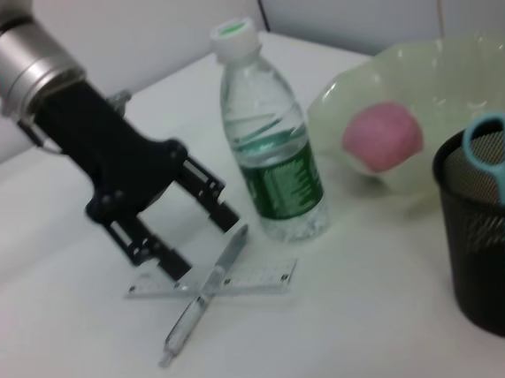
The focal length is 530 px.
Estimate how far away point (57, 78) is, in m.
0.345
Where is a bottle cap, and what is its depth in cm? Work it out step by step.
Pixel: (234, 39)
Endpoints: (212, 47), (257, 32)
Size in the image = √((257 - 212)² + (47 - 32)²) = 47 px
Real size ≈ 3.1 cm
Distance = focal length · real size / size in the image = 530 · 3.1 / 47 = 35.0 cm
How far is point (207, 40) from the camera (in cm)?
87.0
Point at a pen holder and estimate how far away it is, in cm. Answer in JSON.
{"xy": [479, 224], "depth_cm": 27.1}
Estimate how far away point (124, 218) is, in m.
0.346
